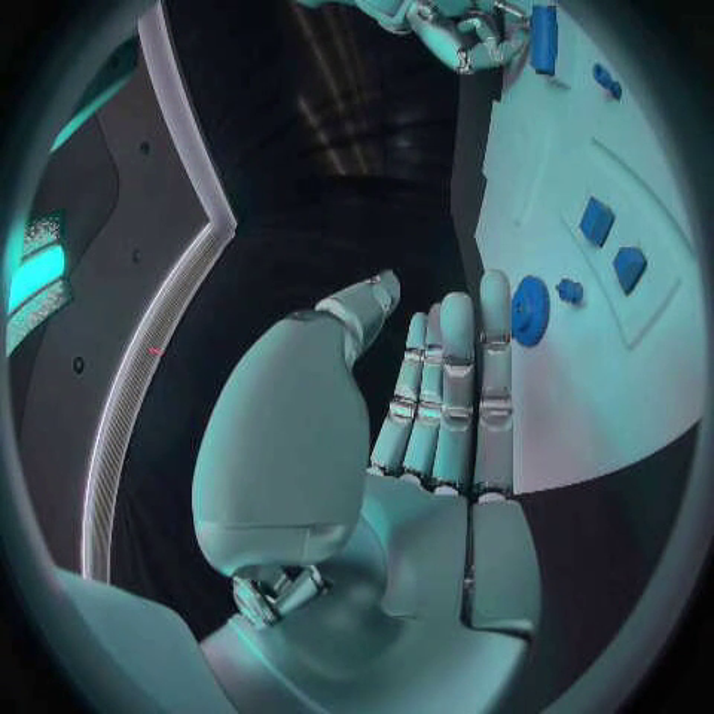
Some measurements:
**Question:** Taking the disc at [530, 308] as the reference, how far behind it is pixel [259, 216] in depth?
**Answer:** ~129.4 cm

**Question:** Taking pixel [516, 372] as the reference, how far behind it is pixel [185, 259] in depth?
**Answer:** ~84.9 cm

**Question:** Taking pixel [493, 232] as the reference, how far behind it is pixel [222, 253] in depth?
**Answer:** ~107.5 cm

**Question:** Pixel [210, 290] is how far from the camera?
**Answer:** ~116.0 cm

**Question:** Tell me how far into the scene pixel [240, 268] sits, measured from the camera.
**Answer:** ~119.1 cm

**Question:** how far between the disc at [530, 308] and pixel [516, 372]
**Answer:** ~6.7 cm

